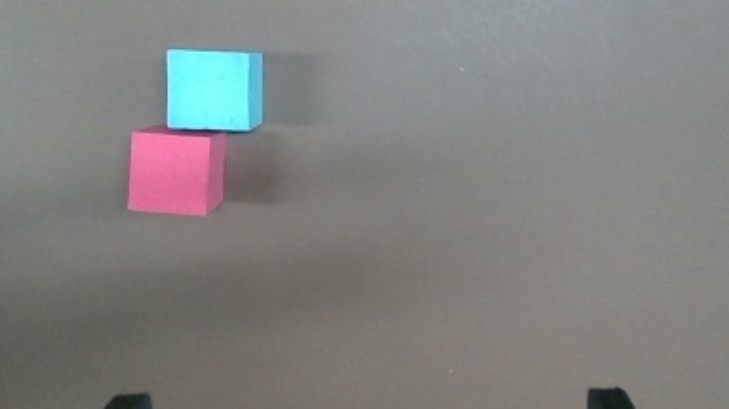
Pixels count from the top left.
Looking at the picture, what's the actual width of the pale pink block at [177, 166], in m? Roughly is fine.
Approx. 0.07 metres.
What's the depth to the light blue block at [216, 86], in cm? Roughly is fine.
Approx. 55 centimetres.
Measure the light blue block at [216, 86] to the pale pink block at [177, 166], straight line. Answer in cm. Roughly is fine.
Approx. 7 centimetres.
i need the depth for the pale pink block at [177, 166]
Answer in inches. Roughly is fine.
Approx. 22 inches.
